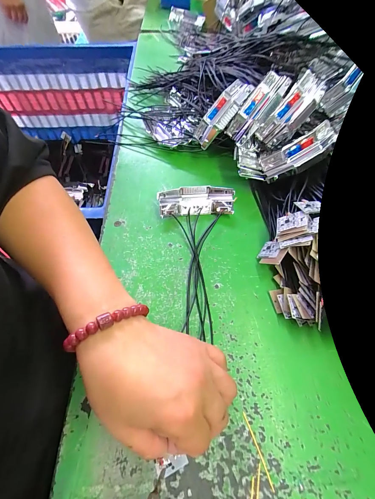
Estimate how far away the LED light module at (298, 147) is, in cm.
29.7
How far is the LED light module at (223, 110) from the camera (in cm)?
32.9
